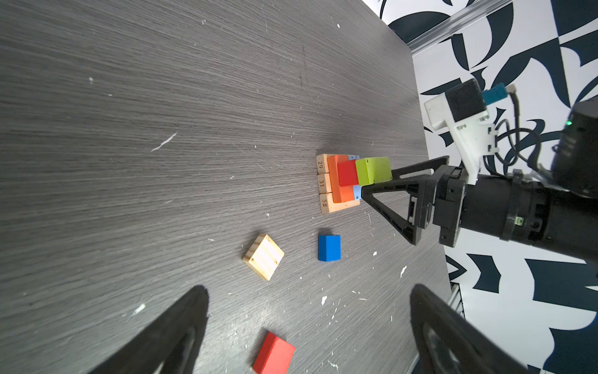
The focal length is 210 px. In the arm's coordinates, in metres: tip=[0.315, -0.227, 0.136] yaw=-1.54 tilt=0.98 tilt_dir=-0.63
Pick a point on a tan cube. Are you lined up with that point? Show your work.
Tan cube: pixel (263, 256)
Going straight down, the gripper lands at: (209, 269)
Gap right in the image: about 0.045 m
Gap up in the image: about 0.009 m
Image right, in the arm's axes = (cos(yaw), sin(yaw)) = (cos(-1.54), sin(-1.54)) = (0.031, -1.000)
Image up, in the arm's axes = (-sin(yaw), cos(yaw)) = (1.000, 0.031)
Move = gap right * image right + gap up * image up = 0.045 * (0.031, -1.000) + 0.009 * (1.000, 0.031) = (0.010, -0.045) m
New position = tip + move = (0.315, -0.227) + (0.010, -0.045) = (0.325, -0.272) m
Length of the move = sqrt(0.010^2 + (-0.045)^2) = 0.046 m
Lined up (within 0.02 m)? 0.046 >= 0.02, so no
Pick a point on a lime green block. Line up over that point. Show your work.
Lime green block: pixel (374, 170)
Going straight down, the gripper lands at: (209, 269)
Gap right in the image: about 0.152 m
Gap up in the image: about 0.096 m
Image right, in the arm's axes = (cos(yaw), sin(yaw)) = (cos(-1.54), sin(-1.54)) = (0.031, -1.000)
Image up, in the arm's axes = (-sin(yaw), cos(yaw)) = (1.000, 0.031)
Move = gap right * image right + gap up * image up = 0.152 * (0.031, -1.000) + 0.096 * (1.000, 0.031) = (0.101, -0.149) m
New position = tip + move = (0.315, -0.227) + (0.101, -0.149) = (0.416, -0.376) m
Length of the move = sqrt(0.101^2 + (-0.149)^2) = 0.180 m
Lined up before the move (within 0.02 m)? 0.180 >= 0.02, so no
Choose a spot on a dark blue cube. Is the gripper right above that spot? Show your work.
Dark blue cube: pixel (329, 248)
Going straight down, the gripper lands at: (209, 269)
Gap right in the image: about 0.139 m
Gap up in the image: about 0.012 m
Image right, in the arm's axes = (cos(yaw), sin(yaw)) = (cos(-1.54), sin(-1.54)) = (0.031, -1.000)
Image up, in the arm's axes = (-sin(yaw), cos(yaw)) = (1.000, 0.031)
Move = gap right * image right + gap up * image up = 0.139 * (0.031, -1.000) + 0.012 * (1.000, 0.031) = (0.016, -0.139) m
New position = tip + move = (0.315, -0.227) + (0.016, -0.139) = (0.331, -0.366) m
Length of the move = sqrt(0.016^2 + (-0.139)^2) = 0.140 m
Lined up (within 0.02 m)? 0.140 >= 0.02, so no
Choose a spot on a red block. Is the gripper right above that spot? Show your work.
Red block: pixel (273, 353)
Going straight down, the gripper lands at: (209, 269)
Gap right in the image: about 0.062 m
Gap up in the image: about -0.074 m
Image right, in the arm's axes = (cos(yaw), sin(yaw)) = (cos(-1.54), sin(-1.54)) = (0.031, -1.000)
Image up, in the arm's axes = (-sin(yaw), cos(yaw)) = (1.000, 0.031)
Move = gap right * image right + gap up * image up = 0.062 * (0.031, -1.000) + (-0.074) * (1.000, 0.031) = (-0.072, -0.064) m
New position = tip + move = (0.315, -0.227) + (-0.072, -0.064) = (0.243, -0.291) m
Length of the move = sqrt((-0.072)^2 + (-0.064)^2) = 0.096 m
Lined up (within 0.02 m)? 0.096 >= 0.02, so no
